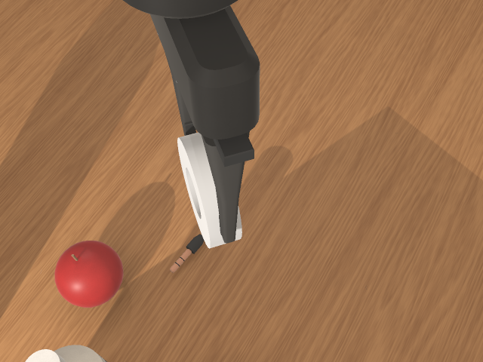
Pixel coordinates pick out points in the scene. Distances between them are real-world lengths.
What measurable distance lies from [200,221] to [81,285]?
25.4 cm

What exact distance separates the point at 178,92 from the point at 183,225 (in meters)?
0.327

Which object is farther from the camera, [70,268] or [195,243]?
[195,243]

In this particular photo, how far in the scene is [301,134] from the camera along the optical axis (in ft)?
2.213

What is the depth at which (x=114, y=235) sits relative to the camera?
64.0 cm

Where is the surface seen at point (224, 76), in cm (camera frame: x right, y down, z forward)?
(-0.6, -3.6, 19.3)

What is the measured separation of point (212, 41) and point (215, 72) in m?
0.016

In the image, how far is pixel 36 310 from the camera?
603 mm

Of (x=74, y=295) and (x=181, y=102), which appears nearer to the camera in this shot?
(x=181, y=102)

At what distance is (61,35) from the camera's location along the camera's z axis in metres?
0.865

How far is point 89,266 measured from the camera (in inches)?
21.68

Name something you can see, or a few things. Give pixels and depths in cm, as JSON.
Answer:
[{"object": "plug", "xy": [190, 250], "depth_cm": 60.2}]

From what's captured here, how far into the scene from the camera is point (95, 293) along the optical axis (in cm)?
55.3

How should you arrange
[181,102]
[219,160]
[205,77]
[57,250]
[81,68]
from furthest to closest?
[81,68], [57,250], [181,102], [219,160], [205,77]

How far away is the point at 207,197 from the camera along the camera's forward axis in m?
0.304

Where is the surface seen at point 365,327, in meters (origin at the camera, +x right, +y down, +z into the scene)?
(0.117, 0.138, 0.531)

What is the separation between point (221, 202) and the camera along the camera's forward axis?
0.879ft

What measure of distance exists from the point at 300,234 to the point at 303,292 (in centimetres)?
6.7
